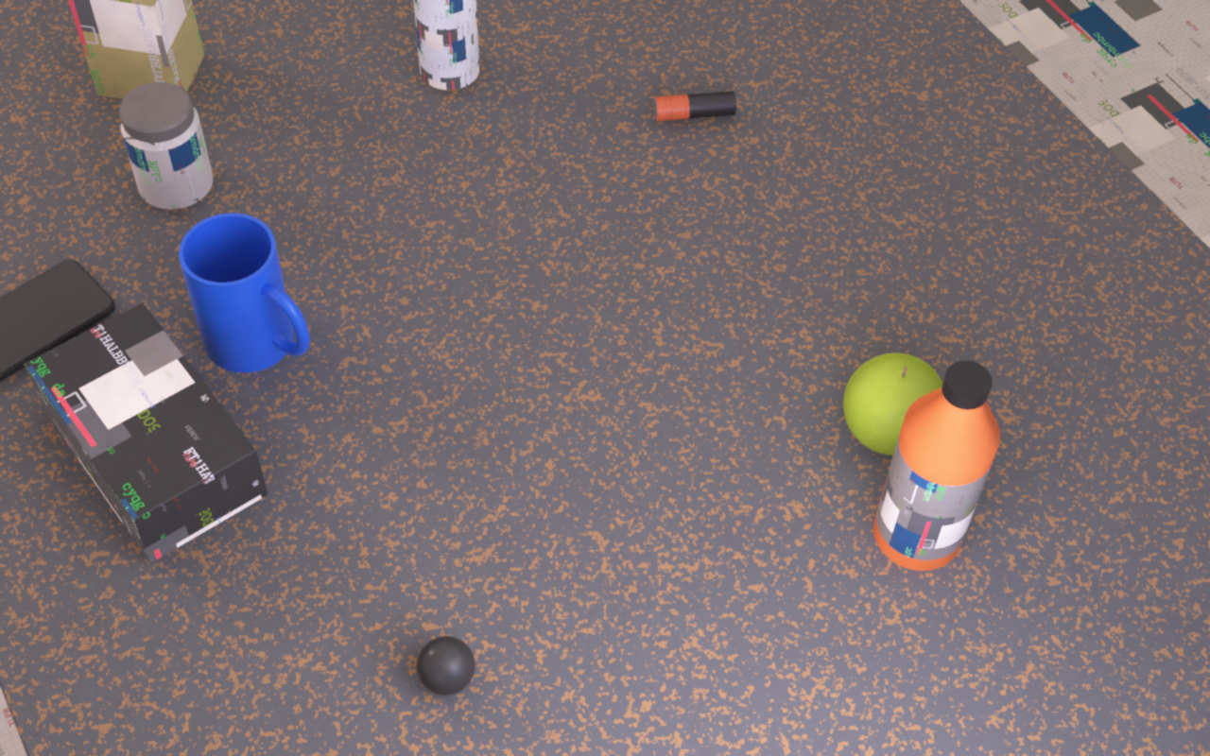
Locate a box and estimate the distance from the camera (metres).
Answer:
(147, 431), 1.191 metres

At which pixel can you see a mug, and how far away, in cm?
(246,306), 123.5 cm

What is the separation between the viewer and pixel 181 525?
1.188 m

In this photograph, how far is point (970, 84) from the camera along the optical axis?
4.936 ft

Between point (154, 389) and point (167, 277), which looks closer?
point (154, 389)

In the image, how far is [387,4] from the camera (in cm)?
155.0

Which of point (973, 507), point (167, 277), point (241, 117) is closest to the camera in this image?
point (973, 507)

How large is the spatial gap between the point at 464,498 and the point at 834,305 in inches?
13.53

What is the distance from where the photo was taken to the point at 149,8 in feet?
4.505

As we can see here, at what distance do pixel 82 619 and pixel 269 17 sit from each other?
0.623m

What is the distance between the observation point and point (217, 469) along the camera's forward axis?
1.173 metres

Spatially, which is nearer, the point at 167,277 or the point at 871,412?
the point at 871,412

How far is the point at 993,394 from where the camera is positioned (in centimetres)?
130.1

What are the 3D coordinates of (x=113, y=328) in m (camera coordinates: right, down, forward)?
(-0.365, -0.037, 1.245)

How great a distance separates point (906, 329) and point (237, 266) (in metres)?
0.529

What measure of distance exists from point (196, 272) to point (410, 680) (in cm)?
35.8

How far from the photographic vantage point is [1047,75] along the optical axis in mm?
2537

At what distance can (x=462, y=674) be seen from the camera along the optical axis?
111.6cm

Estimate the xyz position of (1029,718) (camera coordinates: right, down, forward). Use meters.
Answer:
(0.289, 0.232, 1.140)
